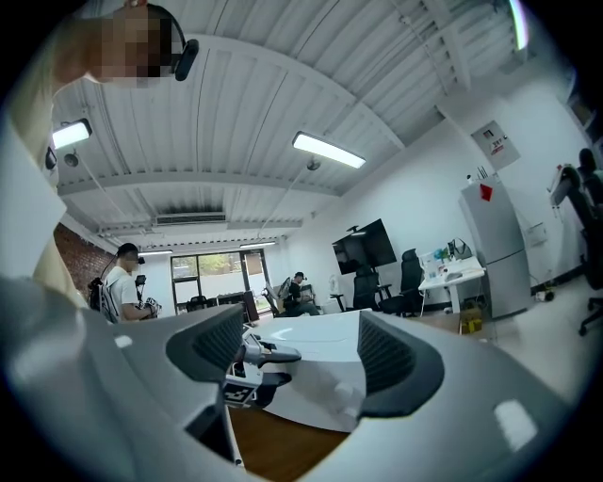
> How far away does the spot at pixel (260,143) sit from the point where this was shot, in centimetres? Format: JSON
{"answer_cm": 193.6}
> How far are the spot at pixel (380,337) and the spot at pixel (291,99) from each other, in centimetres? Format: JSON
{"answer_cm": 220.7}
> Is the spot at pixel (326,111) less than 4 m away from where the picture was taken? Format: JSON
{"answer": true}
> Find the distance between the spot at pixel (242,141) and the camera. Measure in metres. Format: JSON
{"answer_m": 1.830}
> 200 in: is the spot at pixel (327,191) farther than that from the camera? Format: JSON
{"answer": false}
